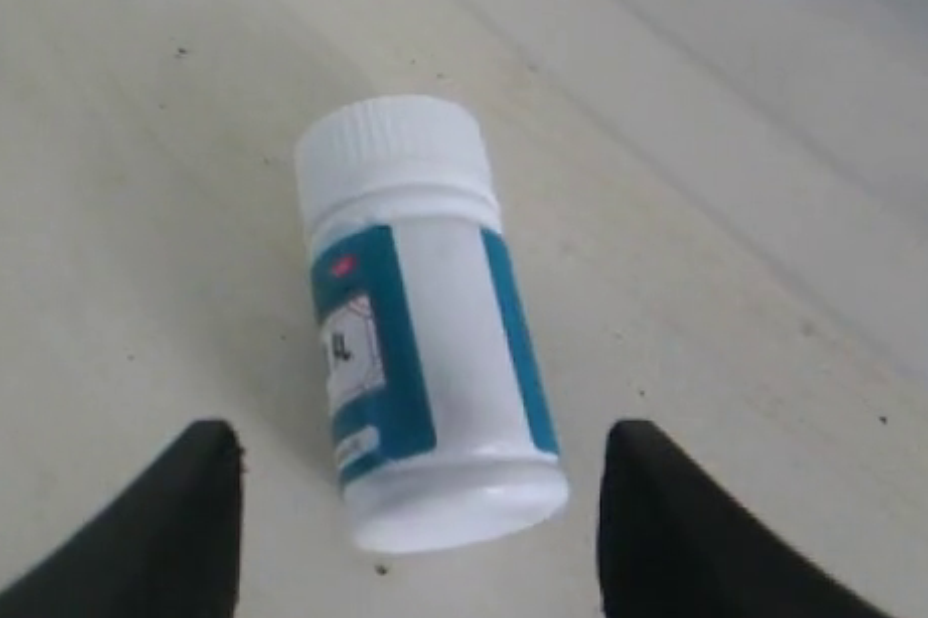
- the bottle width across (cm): 3.3
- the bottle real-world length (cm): 7.5
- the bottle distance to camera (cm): 14.8
